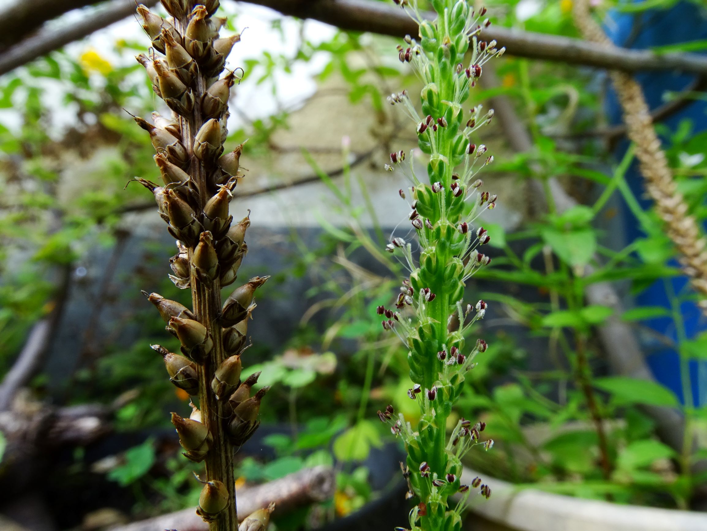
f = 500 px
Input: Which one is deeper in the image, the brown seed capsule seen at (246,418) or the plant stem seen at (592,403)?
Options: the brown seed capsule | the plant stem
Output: the plant stem
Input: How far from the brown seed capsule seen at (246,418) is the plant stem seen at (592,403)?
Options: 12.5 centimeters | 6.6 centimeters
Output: 12.5 centimeters
